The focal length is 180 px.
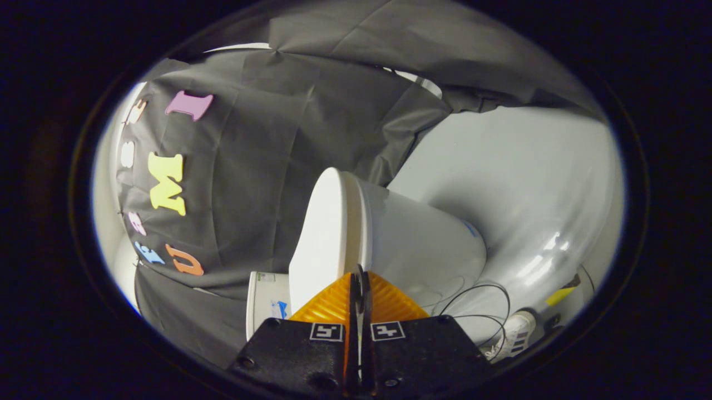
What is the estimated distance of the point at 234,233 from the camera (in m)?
0.86

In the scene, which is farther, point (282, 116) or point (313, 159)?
point (313, 159)

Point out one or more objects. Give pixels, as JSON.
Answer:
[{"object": "closed toilet lid", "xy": [322, 233]}, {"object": "white toilet", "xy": [423, 244]}]

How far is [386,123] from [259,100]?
65.1 centimetres

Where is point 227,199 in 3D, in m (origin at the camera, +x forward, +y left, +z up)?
(0.758, 0.713, 0.020)

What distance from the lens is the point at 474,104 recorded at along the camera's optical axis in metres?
0.47

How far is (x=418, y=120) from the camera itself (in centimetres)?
75.9

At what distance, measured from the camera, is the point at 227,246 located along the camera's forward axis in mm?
875

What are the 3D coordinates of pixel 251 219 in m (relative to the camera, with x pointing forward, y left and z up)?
(0.873, 0.616, -0.105)

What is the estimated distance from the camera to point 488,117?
1.449 feet

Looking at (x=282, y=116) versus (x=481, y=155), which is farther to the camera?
(x=282, y=116)

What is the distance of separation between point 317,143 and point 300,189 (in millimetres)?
295

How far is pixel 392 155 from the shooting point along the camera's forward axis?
3.107 ft

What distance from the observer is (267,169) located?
0.79 metres

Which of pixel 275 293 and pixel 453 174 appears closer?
pixel 275 293

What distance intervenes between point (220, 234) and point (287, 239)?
0.45 m

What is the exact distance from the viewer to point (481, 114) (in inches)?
18.76

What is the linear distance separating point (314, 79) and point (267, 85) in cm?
22.1
